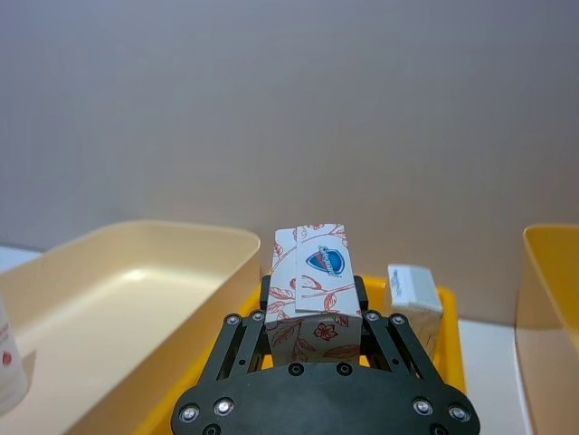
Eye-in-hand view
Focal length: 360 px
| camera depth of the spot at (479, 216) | 14.1in |
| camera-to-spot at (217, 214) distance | 18.6in |
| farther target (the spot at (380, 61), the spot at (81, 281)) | the spot at (81, 281) |
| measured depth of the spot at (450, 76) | 12.8in |
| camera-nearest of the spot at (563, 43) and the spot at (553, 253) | the spot at (563, 43) |
